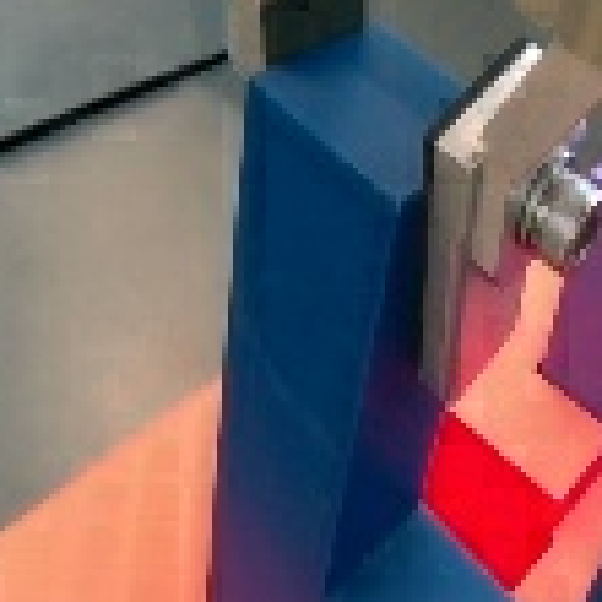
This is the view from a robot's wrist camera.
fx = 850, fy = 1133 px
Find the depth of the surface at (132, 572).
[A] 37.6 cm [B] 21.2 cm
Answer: B
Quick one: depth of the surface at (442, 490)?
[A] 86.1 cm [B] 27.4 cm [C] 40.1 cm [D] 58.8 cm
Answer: B
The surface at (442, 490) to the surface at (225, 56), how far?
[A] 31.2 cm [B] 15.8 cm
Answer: A
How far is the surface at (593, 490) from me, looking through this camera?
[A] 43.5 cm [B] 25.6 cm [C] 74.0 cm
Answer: B
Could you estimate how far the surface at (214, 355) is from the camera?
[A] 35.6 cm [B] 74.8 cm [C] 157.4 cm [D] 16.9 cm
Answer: A
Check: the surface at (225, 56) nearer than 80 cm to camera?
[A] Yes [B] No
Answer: A
